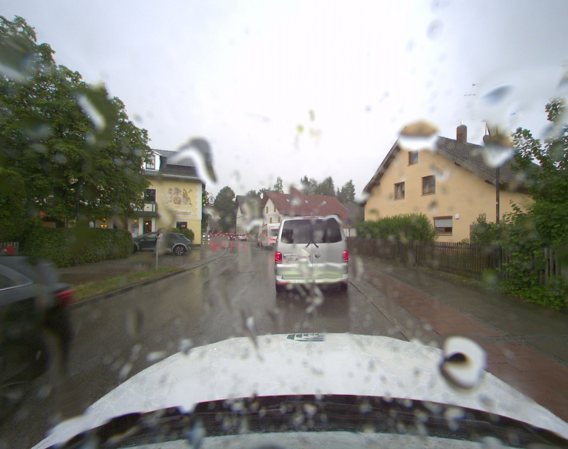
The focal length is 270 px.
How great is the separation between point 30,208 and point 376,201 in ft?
65.6

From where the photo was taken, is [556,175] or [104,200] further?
[104,200]

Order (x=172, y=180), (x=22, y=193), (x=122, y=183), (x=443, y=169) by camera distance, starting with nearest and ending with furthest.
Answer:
(x=22, y=193) → (x=122, y=183) → (x=443, y=169) → (x=172, y=180)

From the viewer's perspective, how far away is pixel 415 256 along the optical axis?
34.0 feet

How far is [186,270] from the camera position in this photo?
40.8 feet

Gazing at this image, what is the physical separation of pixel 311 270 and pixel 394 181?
15790 millimetres

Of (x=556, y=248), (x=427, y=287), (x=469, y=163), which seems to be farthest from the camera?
(x=469, y=163)

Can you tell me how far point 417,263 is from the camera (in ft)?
33.3

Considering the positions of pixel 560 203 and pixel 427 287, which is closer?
pixel 560 203

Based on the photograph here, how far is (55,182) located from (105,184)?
152 centimetres

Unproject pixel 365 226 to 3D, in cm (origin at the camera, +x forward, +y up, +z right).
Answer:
(1621, -11, 509)

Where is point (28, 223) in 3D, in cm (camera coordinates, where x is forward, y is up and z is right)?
(1031, 0, -906)

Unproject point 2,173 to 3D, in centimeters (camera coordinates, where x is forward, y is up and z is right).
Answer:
(876, 147, -839)

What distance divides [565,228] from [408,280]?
11.9ft

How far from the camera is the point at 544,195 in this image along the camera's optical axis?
517cm

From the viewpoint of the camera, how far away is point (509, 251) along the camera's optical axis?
5.74m

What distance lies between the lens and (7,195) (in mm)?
8906

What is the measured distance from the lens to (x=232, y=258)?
18.5 m

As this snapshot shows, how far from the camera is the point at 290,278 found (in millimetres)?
6177

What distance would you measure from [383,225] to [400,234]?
2158 millimetres

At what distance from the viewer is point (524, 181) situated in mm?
5597

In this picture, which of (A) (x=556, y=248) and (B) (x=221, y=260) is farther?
(B) (x=221, y=260)

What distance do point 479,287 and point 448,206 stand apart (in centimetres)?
1051
